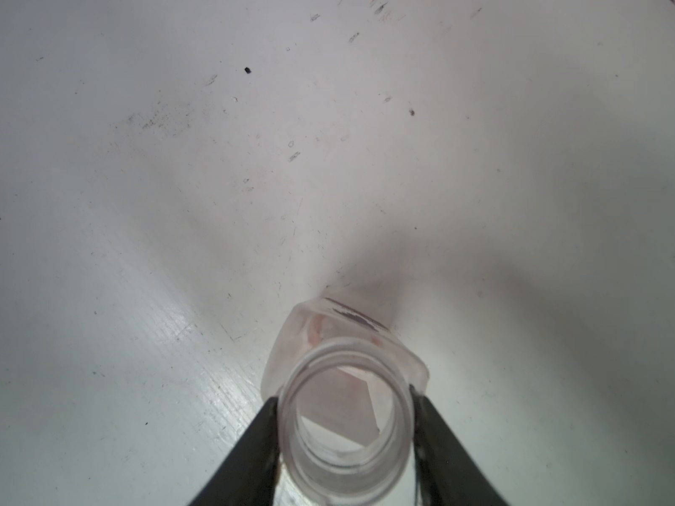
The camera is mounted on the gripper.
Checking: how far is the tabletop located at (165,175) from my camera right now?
~24.5 cm

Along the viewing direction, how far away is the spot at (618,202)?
~23.6 cm

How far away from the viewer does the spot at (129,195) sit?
~24.4 cm

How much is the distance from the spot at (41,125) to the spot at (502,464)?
~46.0 cm

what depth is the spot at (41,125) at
~25.1 cm

